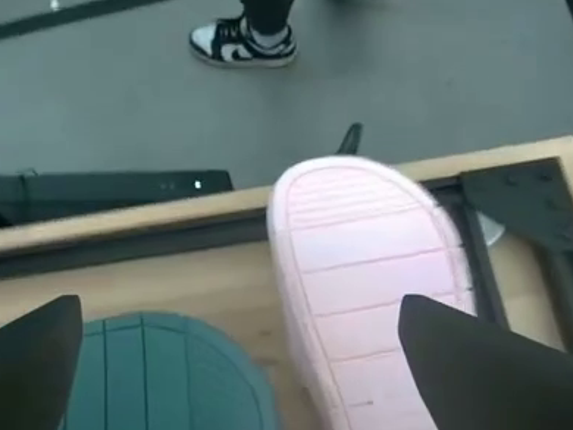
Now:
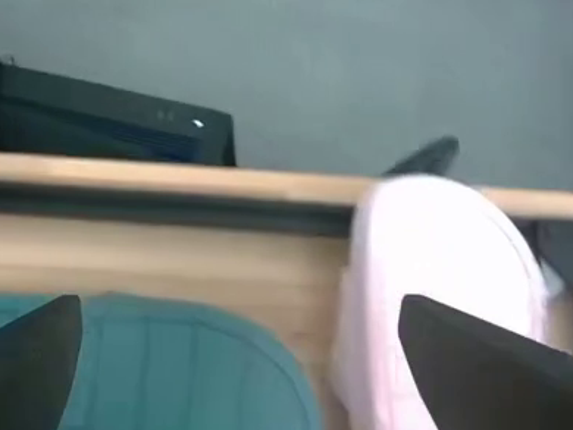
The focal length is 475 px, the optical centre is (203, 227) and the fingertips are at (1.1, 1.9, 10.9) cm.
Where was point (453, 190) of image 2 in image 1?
[350, 163]
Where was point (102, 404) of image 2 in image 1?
[75, 409]
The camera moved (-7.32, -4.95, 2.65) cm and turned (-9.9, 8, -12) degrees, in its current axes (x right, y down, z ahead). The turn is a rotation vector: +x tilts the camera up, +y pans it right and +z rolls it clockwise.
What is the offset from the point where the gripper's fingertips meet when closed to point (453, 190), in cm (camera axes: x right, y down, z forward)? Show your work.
In image 1: (350, 163)
Lens distortion: small
Without the rotation = (350, 163) rotated by (9.9, -8, 12) degrees = (302, 107)
Parallax in x = 302 - 453 = -151 px
Pixels from centre = 302 - 203 = 99 px
Depth = (focal length * move right - pixels from centre * move ahead) / parallax = (475 * (-7.32) - 99 * 2.65) / (-151) = (-3477 - 262.35) / (-151) = -3739.35 / (-151) = 24.8 cm
Right of the camera: about 13.2 cm
Down from the camera: about -2.0 cm
Offset = (right, down, depth) - fingertips = (13.2, -2.0, 24.8) - (1.1, 1.9, 10.9) = (12.1, -3.9, 13.9) cm
Between the fingers? no
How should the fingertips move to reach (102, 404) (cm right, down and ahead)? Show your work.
In image 1: (75, 409)
Lens distortion: small
Without the rotation = (75, 409) rotated by (9.9, -8, 12) degrees = (-19, 290)
Parallax in x = -19 - 102 = -121 px
Pixels from centre = -19 - 203 = -222 px
Depth = (focal length * move right - pixels from centre * move ahead) / parallax = (475 * (-7.32) - (-222) * 2.65) / (-121) = (-3477 - (-588.3)) / (-121) = -2888.7 / (-121) = 23.9 cm
Right of the camera = (x - centre x) * depth / focal length = (102 - 203) * 23.9 / 475 = -5.1 cm
Down from the camera = (y - centre y) * depth / focal length = (404 - 227) * 23.9 / 475 = 8.9 cm
Offset = (right, down, depth) - fingertips = (-5.1, 8.9, 23.9) - (1.1, 1.9, 10.9) = (-6.2, 7.0, 13.0) cm
Between the fingers? no
